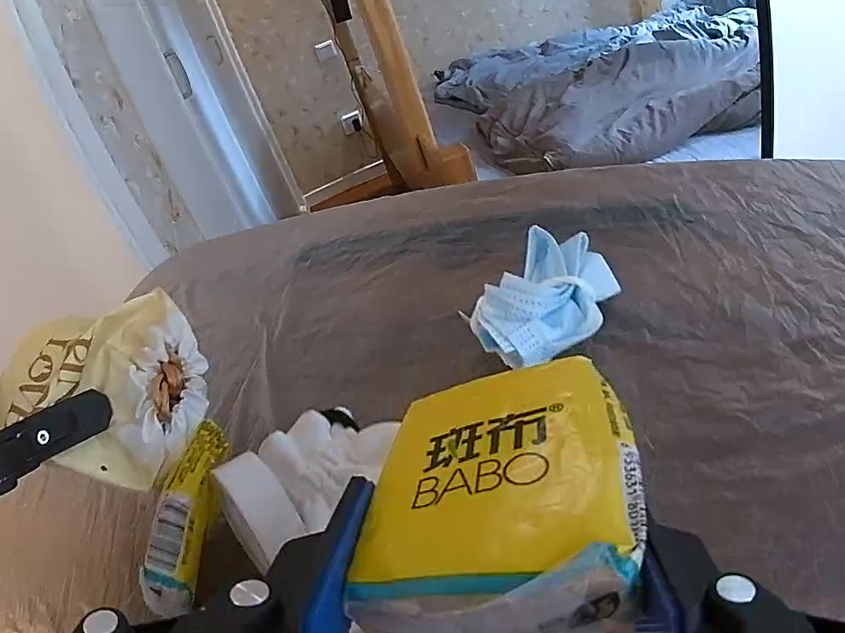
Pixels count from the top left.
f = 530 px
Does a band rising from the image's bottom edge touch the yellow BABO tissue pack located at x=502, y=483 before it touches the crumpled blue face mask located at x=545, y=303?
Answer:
yes
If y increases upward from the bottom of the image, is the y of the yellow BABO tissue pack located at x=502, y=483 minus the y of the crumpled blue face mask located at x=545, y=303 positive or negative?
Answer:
negative
